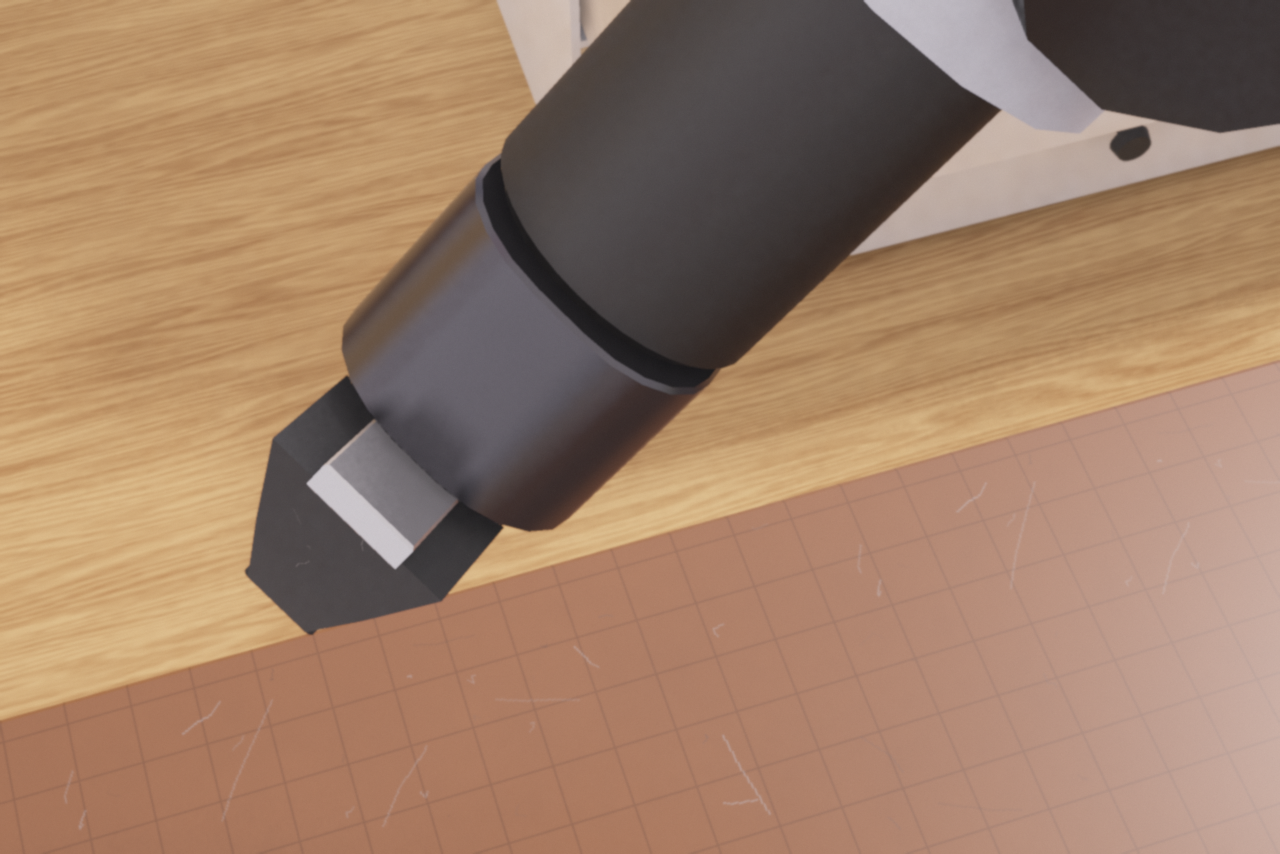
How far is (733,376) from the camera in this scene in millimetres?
1463

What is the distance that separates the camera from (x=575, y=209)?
0.36 meters

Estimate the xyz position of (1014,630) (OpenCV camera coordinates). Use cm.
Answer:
(10.1, 5.5, 59.4)

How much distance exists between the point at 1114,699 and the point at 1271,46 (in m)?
0.30

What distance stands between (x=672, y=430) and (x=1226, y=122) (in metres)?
1.11

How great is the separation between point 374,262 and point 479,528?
1139 millimetres

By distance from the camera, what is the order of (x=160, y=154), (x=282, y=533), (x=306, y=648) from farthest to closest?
(x=160, y=154), (x=306, y=648), (x=282, y=533)

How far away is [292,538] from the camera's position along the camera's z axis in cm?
38.5

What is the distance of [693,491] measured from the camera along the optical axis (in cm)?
141.5

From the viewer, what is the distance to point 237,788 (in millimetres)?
569

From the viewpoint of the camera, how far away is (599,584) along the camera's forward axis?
0.60 m

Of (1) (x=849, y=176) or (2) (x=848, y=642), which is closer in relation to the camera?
(1) (x=849, y=176)

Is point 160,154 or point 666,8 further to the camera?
point 160,154

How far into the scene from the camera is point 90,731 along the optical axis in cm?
57.8

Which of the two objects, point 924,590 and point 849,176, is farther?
point 924,590

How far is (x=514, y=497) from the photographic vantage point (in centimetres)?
38.0

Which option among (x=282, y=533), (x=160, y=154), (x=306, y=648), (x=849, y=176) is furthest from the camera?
(x=160, y=154)

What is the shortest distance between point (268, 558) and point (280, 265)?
1136 millimetres

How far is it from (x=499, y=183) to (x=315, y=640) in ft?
0.81

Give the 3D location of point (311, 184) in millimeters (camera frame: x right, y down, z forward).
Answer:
(-231, -171, 1549)

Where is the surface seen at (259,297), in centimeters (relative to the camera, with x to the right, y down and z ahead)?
(-25.9, -8.8, 149.7)

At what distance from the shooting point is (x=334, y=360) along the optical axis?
146.9cm

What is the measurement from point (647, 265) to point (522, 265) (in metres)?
0.02
